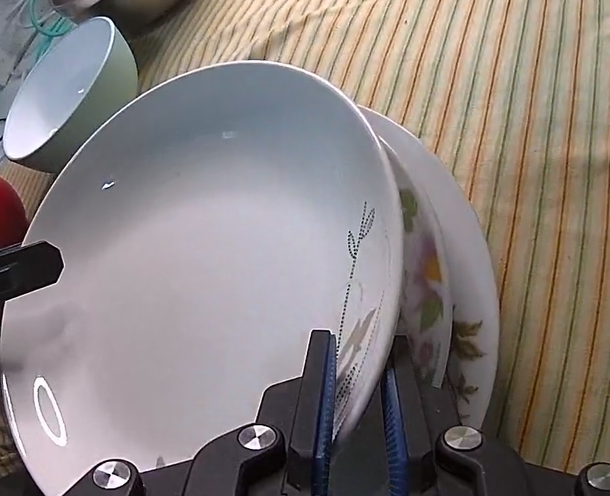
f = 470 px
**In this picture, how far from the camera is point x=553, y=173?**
~17 centimetres

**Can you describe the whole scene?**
A gripper with black and blue jaws is at the edge of a large white dish with a plant design, with more patterned plates behind it. They are on a striped cloth. A pale green bowl and part of something red are visible on the left.

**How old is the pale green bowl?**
Can't tell from the photo.

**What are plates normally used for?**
Serving and eating food.

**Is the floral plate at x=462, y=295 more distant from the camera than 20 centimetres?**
No

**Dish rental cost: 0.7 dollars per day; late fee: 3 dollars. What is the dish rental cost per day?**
The dish rental cost is 0.7 dollars per day.

